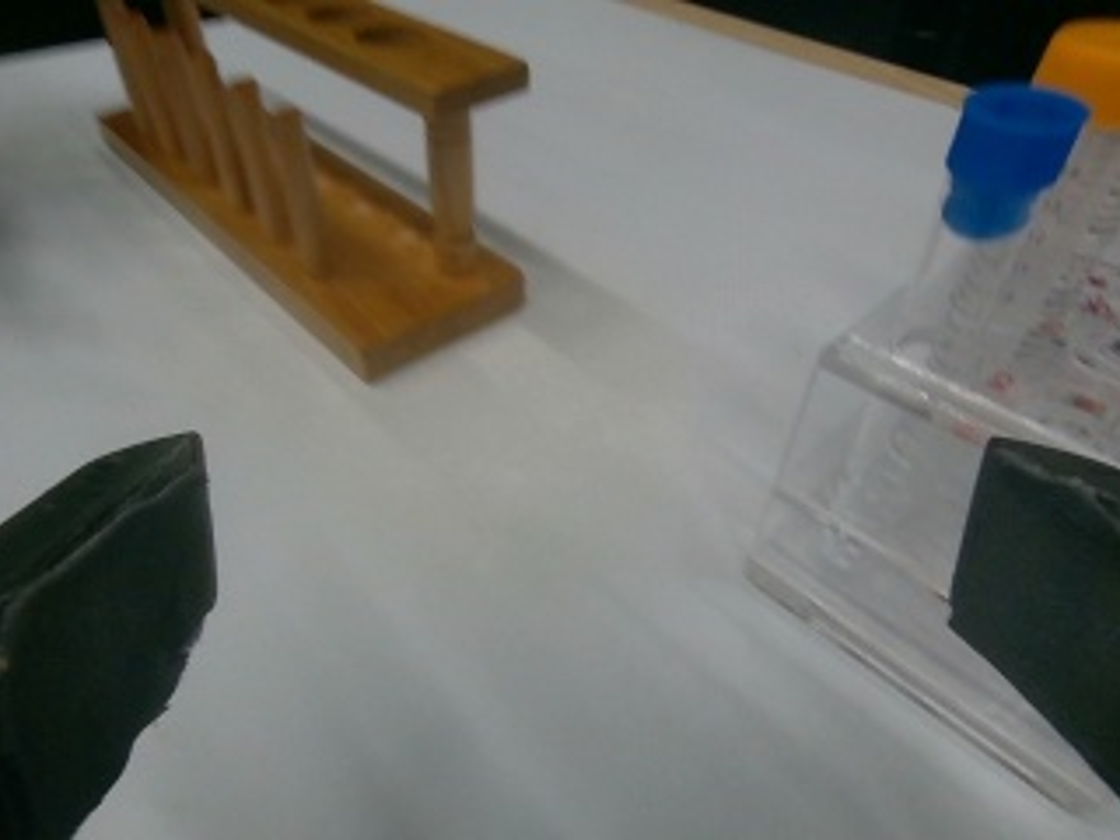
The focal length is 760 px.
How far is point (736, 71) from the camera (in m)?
0.45
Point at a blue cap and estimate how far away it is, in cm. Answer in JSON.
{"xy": [1020, 120], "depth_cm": 11.2}
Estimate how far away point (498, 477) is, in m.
0.21
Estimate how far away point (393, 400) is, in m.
0.24
